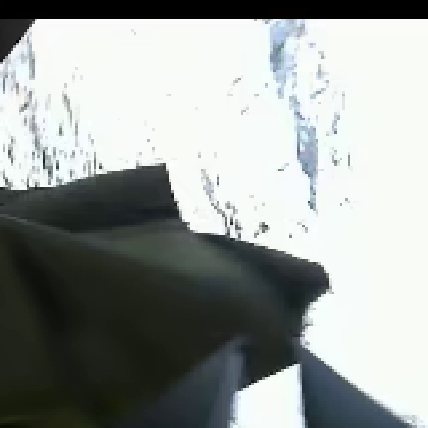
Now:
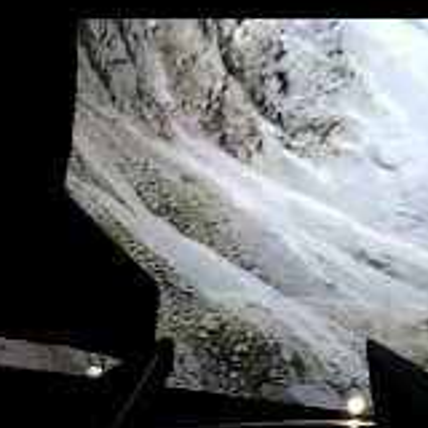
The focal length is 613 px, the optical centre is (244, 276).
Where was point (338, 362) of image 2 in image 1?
out of view
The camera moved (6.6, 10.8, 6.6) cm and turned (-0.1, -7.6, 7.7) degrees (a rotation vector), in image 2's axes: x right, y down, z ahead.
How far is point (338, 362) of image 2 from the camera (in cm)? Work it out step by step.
Match in image 1: out of view, so can't triangulate
Depth: about 27.3 cm
